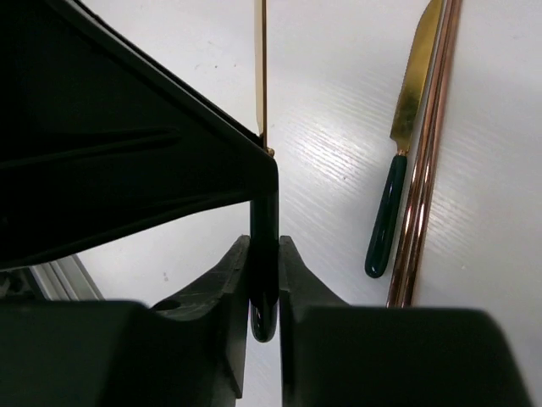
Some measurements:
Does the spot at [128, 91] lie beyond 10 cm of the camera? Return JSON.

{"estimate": false}

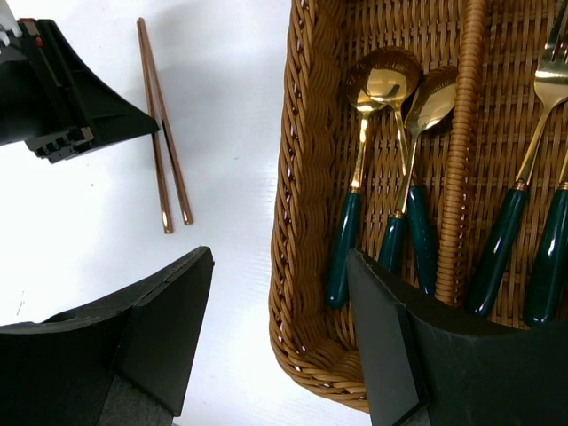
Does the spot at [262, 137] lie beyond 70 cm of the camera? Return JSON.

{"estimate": false}

